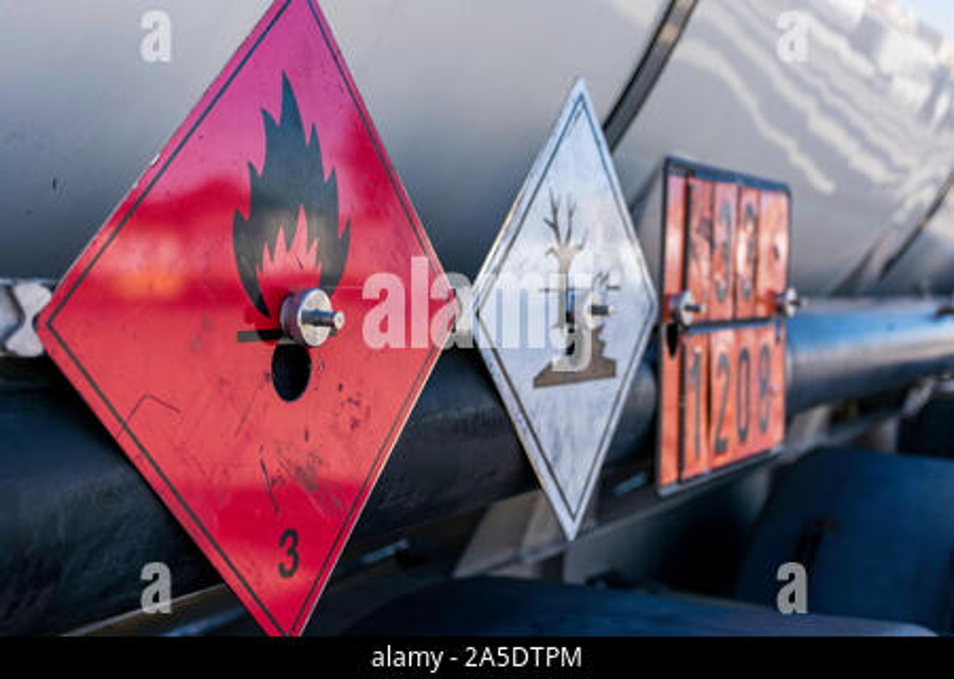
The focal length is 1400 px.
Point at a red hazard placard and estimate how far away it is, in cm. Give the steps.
Location: (721, 321)
Endpoints: (713, 474), (726, 172)
Apparent size = √((726 - 713)² + (474 - 172)²) = 302 px
Real size ≈ 28.4 cm
Distance = focal length · real size / apparent size = 1400 · 28.4 / 302 = 131.7 cm
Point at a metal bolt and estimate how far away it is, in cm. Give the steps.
Location: (310, 317)
Endpoints: (283, 308), (342, 327)
Apparent size = √((342 - 283)² + (327 - 308)²) = 62 px
Real size ≈ 3.5 cm
Distance = focal length · real size / apparent size = 1400 · 3.5 / 62 = 79.0 cm
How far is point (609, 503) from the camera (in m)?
1.59
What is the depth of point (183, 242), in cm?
72.9
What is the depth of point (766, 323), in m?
1.42
